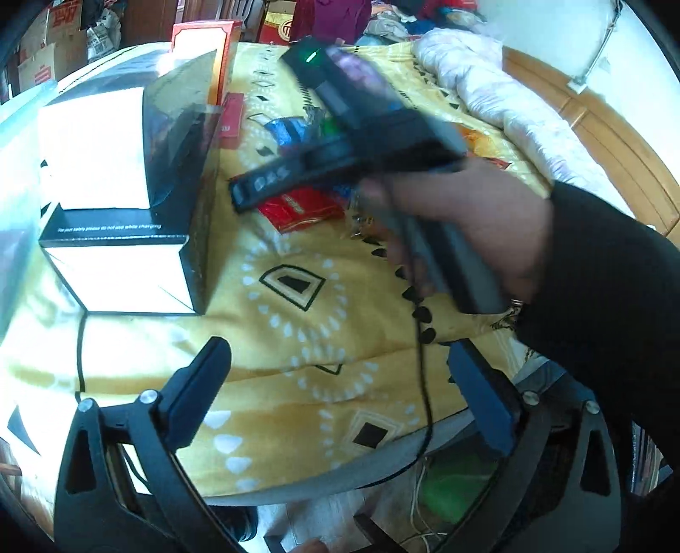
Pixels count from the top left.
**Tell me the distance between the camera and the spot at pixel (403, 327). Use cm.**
18.3 cm.

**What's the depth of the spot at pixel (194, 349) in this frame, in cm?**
13.4 cm.

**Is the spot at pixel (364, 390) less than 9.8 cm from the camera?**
No.

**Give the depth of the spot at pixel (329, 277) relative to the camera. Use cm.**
19.3 cm.

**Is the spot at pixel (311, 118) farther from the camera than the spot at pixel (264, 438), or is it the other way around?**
The spot at pixel (311, 118).

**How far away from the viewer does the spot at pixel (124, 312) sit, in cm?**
12.2 cm.

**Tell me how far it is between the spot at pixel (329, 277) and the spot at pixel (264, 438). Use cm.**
12.1 cm.

